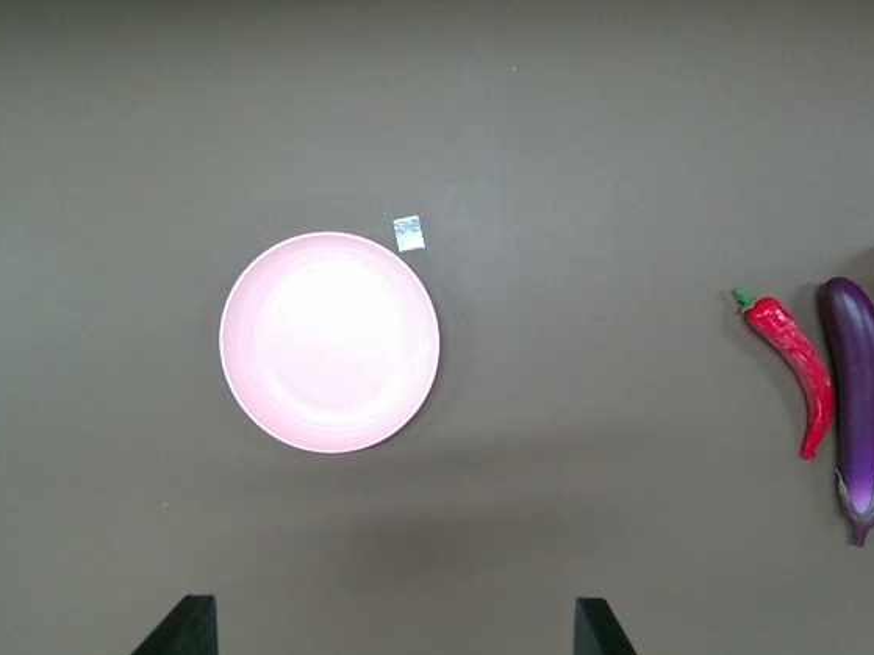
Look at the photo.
If you covered the half of the photo that doesn't show the red chili pepper located at (766, 316), which half would stay visible, left or right? right
If the arm carries something sideways from the small white tag located at (408, 233) to the eggplant, which direction does it move across the picture, right or left? right
Would it be a mistake to describe the eggplant as being to the right of the small white tag located at (408, 233) in this photo? no
